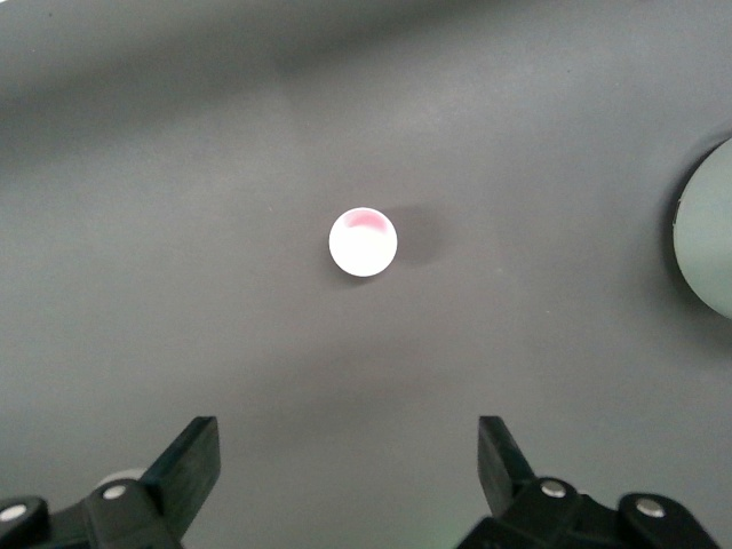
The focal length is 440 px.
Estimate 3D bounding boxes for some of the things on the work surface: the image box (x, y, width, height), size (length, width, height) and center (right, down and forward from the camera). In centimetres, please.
white round cup: [329, 207, 69, 70]; [8.1, 7.8, 4.8]; [-0.2, -4.3, 55.6] cm

